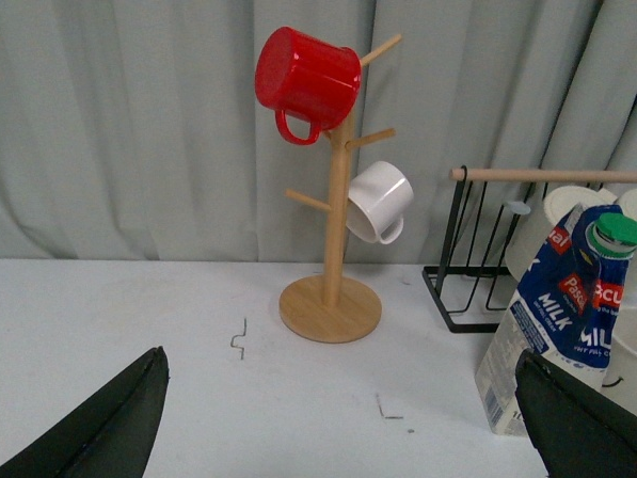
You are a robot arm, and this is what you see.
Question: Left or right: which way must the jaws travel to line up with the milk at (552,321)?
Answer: right

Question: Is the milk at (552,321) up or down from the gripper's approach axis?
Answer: down

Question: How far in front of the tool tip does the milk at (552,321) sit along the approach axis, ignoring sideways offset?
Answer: 7.4 in

